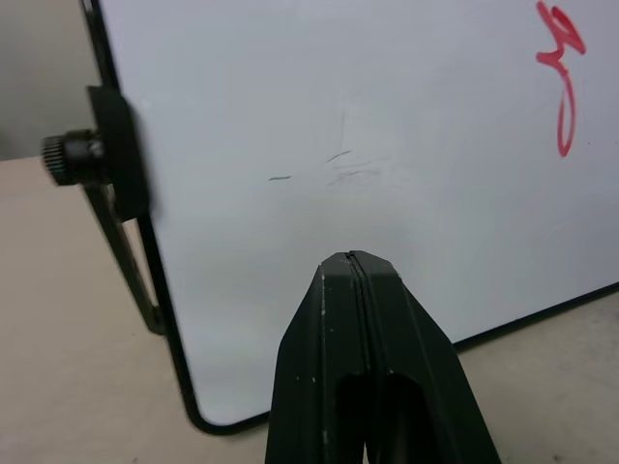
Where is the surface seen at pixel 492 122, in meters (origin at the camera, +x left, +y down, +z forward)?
(-0.069, -0.042, 0.144)

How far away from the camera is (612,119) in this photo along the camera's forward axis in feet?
0.542

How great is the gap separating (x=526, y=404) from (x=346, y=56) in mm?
144

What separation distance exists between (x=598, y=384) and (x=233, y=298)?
14.9 centimetres

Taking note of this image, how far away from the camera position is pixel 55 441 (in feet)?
0.485

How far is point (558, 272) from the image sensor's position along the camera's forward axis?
174 millimetres

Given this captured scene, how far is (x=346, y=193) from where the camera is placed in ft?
0.433

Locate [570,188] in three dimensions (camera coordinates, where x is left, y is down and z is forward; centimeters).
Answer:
(-11.4, -1.9, 16.4)

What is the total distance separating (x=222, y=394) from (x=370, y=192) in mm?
89

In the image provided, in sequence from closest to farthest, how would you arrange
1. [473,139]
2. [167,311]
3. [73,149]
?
1. [73,149]
2. [167,311]
3. [473,139]

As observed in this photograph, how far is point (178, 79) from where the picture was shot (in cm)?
10.8

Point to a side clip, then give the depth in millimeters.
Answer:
(92, 155), 100 millimeters

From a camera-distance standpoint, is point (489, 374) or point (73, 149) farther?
point (489, 374)

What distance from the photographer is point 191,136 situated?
112 mm

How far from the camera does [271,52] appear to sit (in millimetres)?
114

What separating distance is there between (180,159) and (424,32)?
3.59 inches

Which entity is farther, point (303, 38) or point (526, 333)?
point (526, 333)

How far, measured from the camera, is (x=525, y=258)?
0.165m
